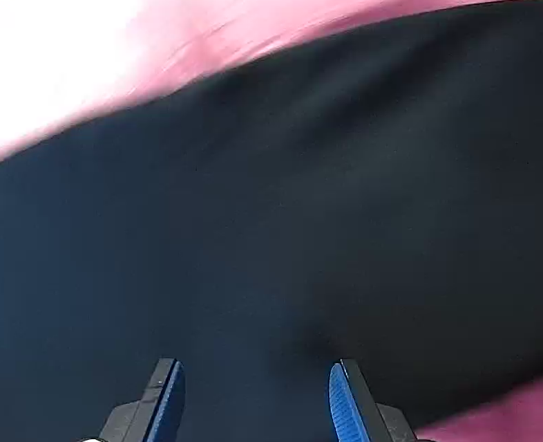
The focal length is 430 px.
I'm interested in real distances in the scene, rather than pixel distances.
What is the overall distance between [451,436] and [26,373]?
194 mm

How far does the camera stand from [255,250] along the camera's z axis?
0.543 ft

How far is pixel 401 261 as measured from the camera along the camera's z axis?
14.7 cm

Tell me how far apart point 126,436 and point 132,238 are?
12.3 centimetres

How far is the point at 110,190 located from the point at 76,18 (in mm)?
233

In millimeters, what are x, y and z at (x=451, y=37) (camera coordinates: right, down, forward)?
(87, -90, 178)

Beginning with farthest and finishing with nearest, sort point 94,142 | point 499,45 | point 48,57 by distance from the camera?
point 48,57, point 94,142, point 499,45

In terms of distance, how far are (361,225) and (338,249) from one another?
0.041ft

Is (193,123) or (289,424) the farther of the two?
(193,123)

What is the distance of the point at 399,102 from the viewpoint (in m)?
0.173

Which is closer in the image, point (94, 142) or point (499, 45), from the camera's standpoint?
point (499, 45)

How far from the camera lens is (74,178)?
21.9 centimetres

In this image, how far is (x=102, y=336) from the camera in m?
0.173

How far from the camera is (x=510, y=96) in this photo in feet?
0.514

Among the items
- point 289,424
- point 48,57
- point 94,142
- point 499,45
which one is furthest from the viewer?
point 48,57

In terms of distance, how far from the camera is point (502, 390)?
0.123 m

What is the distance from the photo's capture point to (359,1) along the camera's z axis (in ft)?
0.688

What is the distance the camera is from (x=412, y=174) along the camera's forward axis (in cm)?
15.8

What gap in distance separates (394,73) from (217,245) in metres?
0.110

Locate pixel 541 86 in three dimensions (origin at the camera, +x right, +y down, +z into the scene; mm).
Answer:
(119, -62, 153)

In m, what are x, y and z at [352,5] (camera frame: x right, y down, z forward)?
(0.045, -0.119, 0.209)

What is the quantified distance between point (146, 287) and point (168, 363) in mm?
74

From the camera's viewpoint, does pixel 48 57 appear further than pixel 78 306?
Yes
